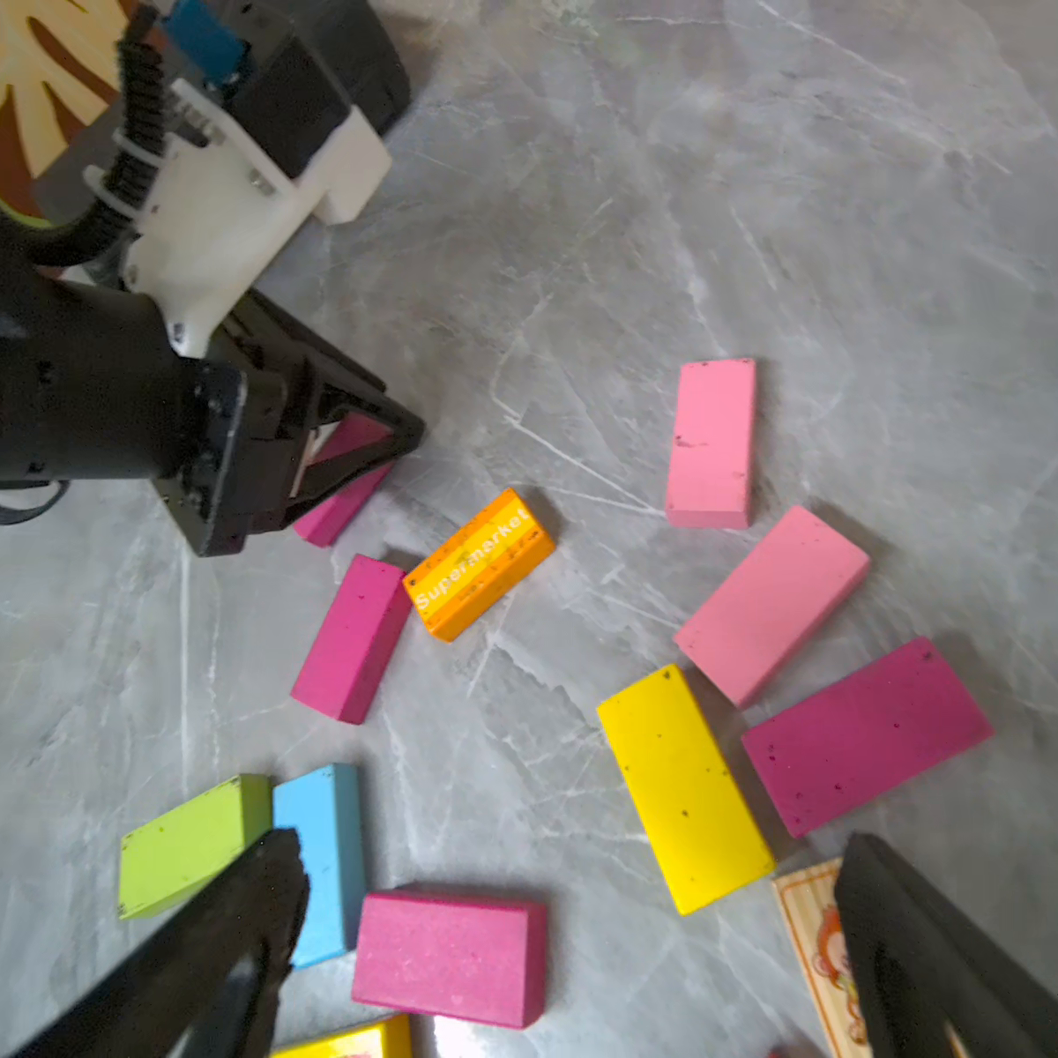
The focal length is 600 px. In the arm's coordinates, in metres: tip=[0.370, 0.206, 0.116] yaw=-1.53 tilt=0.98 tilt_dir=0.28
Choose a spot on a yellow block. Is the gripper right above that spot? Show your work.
Yellow block: pixel (683, 787)
Spot straight below the gripper: (678, 863)
Gap right in the image ≈ 0.004 m
Gap up in the image ≈ 0.018 m
Image right, in the arm's axes = (cos(yaw), sin(yaw)) = (cos(-1.53), sin(-1.53)) = (0.041, -0.999)
Image up, in the arm's axes = (-sin(yaw), cos(yaw)) = (0.999, 0.041)
Move = gap right · image right + gap up · image up = 0.004 · (0.041, -0.999) + 0.018 · (0.999, 0.041) = (0.018, -0.003) m
Goal = tip + move = (0.370, 0.206) + (0.018, -0.003) = (0.388, 0.203) m
Distance to move = √(0.018² + (-0.003)²) = 0.018 m
Lined up (within 0.02 m)? 0.018 < 0.02, so yes
